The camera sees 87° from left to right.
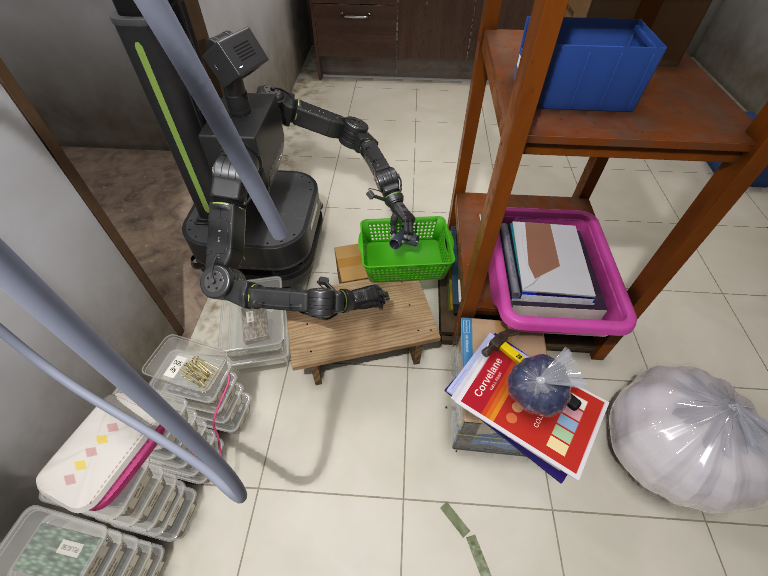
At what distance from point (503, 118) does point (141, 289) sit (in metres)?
1.087

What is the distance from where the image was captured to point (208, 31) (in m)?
1.516

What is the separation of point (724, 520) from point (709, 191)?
87.0 cm

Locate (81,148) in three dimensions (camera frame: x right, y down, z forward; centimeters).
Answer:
(-161.7, -74.6, 218.5)

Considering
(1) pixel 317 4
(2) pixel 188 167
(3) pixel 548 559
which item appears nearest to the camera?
(3) pixel 548 559

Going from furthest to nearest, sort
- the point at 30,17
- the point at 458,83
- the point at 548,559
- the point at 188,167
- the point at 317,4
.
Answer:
1. the point at 458,83
2. the point at 317,4
3. the point at 30,17
4. the point at 188,167
5. the point at 548,559

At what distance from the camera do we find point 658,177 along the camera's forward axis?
2.042 m

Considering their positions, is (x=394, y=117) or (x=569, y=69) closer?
(x=569, y=69)

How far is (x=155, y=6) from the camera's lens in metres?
0.231

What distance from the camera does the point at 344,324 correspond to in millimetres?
1269

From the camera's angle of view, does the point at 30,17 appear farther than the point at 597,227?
Yes

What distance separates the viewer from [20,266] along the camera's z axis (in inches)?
8.74

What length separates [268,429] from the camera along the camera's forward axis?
123.1 cm

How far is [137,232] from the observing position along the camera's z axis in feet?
5.820

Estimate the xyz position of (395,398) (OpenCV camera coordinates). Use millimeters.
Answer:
(36, 350, 1295)

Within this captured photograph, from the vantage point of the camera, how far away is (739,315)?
4.942 feet

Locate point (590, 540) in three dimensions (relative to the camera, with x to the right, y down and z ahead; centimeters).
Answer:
(53.2, 65.0, 105.2)

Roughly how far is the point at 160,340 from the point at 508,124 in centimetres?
119.7

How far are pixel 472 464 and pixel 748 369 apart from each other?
3.319 ft

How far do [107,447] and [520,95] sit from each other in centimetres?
101.1

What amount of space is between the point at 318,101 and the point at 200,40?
3.569 feet

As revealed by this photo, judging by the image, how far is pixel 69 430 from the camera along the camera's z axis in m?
0.964

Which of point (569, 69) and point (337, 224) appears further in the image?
point (337, 224)
